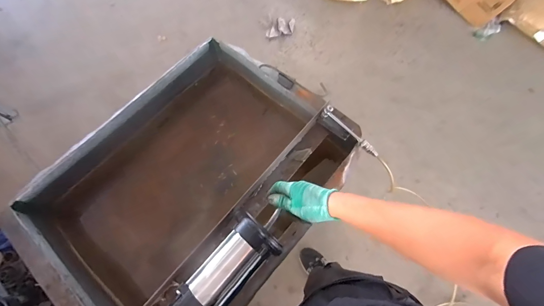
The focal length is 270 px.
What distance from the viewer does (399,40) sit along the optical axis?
1.784m

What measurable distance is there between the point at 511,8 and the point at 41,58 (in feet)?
9.909

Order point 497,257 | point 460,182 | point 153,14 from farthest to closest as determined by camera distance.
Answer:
point 153,14, point 460,182, point 497,257

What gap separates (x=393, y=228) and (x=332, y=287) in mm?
171

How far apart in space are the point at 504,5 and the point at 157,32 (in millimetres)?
2165

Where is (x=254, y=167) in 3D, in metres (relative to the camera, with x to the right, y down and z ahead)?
(-0.058, 0.047, 0.883)

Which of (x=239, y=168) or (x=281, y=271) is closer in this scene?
(x=239, y=168)

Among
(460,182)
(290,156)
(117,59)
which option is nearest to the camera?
(290,156)

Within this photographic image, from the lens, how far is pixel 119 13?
1.753 meters

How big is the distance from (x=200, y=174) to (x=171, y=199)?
11.1 centimetres

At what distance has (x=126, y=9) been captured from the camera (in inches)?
69.91

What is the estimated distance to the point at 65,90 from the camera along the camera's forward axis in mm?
1429

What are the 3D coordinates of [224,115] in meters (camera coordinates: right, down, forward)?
(-0.161, -0.128, 0.908)

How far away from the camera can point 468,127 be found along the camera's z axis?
161.0 cm

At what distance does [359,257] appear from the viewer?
1271 mm

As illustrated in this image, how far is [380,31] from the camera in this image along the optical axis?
1.856 metres

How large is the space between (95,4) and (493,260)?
237.4cm

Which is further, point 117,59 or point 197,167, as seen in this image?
point 117,59

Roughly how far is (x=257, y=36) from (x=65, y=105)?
3.832 feet

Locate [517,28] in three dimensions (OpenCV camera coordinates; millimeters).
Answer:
(1543, -780, 1679)

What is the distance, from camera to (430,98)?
1.682 meters

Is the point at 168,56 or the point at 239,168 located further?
the point at 168,56

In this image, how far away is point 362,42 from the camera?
1807mm
